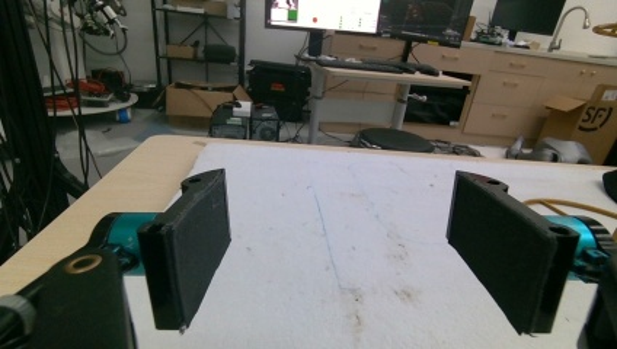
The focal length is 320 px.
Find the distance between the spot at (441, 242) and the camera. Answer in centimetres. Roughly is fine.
28 cm

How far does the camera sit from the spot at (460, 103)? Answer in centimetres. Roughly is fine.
283 cm

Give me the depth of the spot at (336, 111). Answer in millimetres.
2003 mm

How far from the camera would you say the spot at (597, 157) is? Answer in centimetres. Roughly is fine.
262 cm

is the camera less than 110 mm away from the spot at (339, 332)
nope

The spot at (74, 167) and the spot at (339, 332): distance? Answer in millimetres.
1962 mm

